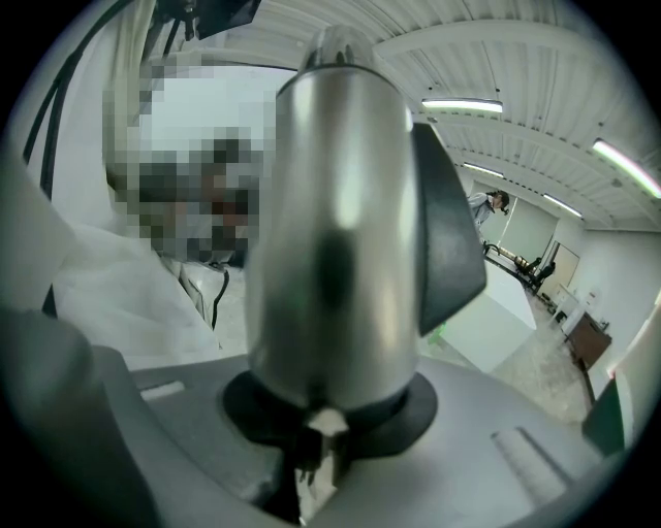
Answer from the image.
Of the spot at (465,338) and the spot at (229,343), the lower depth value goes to the spot at (229,343).
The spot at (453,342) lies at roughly 102.5 centimetres from the camera.
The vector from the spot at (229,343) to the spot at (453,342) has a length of 168.2 centimetres.
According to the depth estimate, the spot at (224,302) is 108.6 centimetres from the camera.
